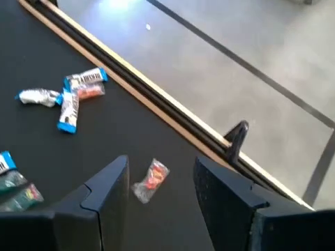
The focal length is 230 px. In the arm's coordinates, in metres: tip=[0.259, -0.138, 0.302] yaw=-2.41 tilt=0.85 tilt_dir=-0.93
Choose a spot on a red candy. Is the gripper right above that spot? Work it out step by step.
Red candy: at (152, 181)
Spot straight below the gripper: (130, 221)
Gap right in the picture ≈ 0.039 m
Gap up in the picture ≈ 0.069 m
Picture right, in the arm's axes = (cos(yaw), sin(yaw)) = (cos(-2.41), sin(-2.41)) = (-0.744, -0.668)
Picture up, in the arm's axes = (-sin(yaw), cos(yaw)) = (0.668, -0.744)
Move = gap right * picture right + gap up * picture up = 0.039 * (-0.744, -0.668) + 0.069 * (0.668, -0.744) = (0.017, -0.077) m
New position = tip + move = (0.259, -0.138) + (0.017, -0.077) = (0.276, -0.215) m
Length of the move = sqrt(0.017^2 + (-0.077)^2) = 0.079 m
Lined up (within 0.02 m)? 0.079 >= 0.02, so no
